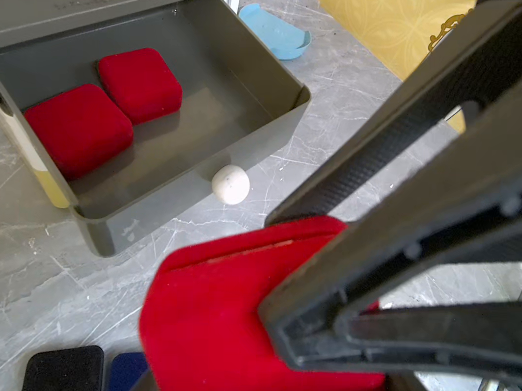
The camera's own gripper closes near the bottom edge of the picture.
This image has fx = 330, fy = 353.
> would 11 inches of forward travel leave the gripper short of the white knob at <230, 179>
Answer yes or no.
no
> Can you confirm the jaws are lined up with the white knob at <230, 179> to within 2 inches? Answer yes or no.
yes
